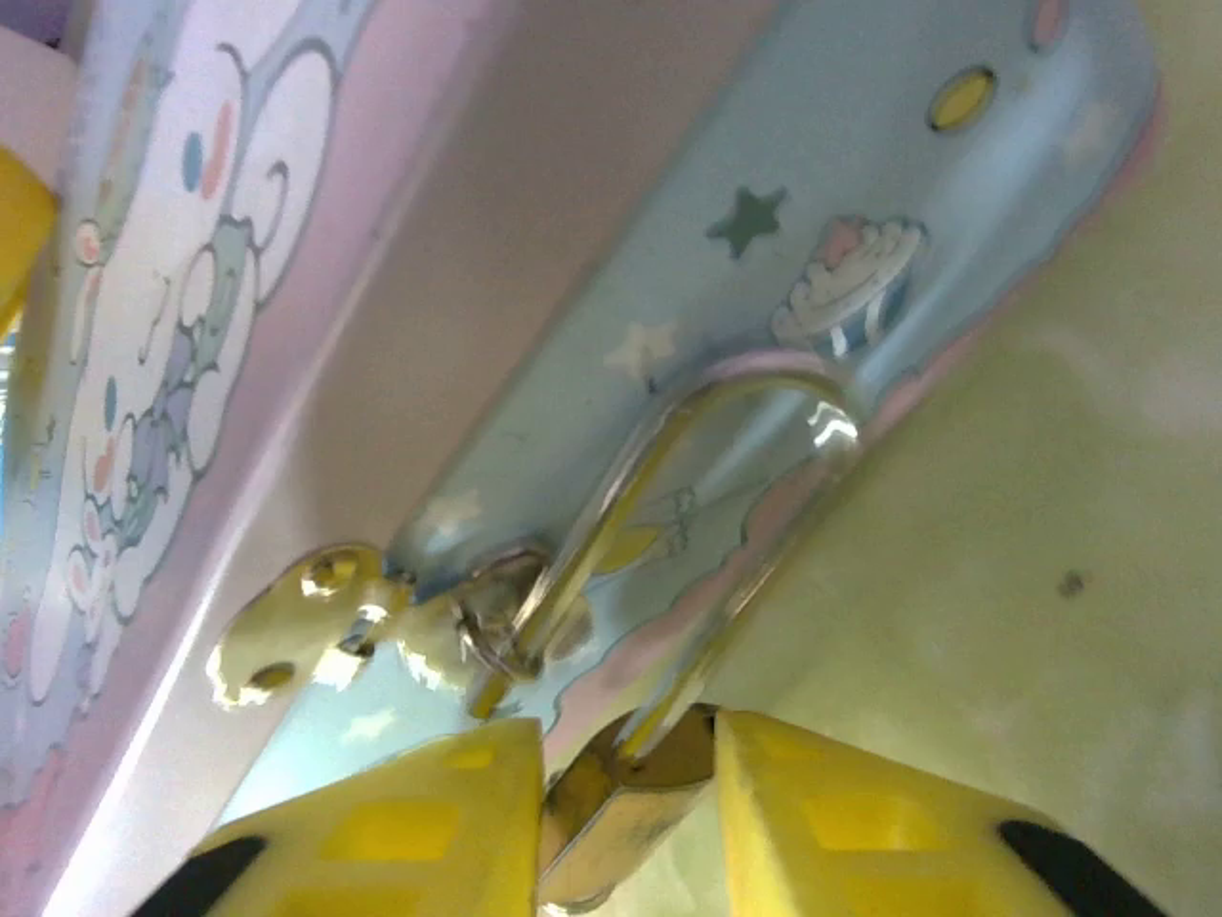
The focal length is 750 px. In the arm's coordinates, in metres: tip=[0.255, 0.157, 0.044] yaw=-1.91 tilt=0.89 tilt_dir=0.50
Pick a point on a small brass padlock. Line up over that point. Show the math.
Small brass padlock: pixel (600, 845)
Where the gripper would land: (662, 740)
Gap right in the image ≈ -0.010 m
Gap up in the image ≈ -0.015 m
Image right, in the arm's axes = (cos(yaw), sin(yaw)) = (cos(-1.91), sin(-1.91)) = (-0.333, -0.943)
Image up, in the arm's axes = (-sin(yaw), cos(yaw)) = (0.943, -0.333)
Move = gap right · image right + gap up · image up = -0.010 · (-0.333, -0.943) + (-0.015) · (0.943, -0.333) = (-0.011, 0.014) m
Target = tip + move = (0.255, 0.157) + (-0.011, 0.014) = (0.244, 0.171) m
Length of the move = √((-0.011)² + 0.014²) = 0.018 m
Already lined up (within 0.02 m)? 0.018 < 0.02, so yes
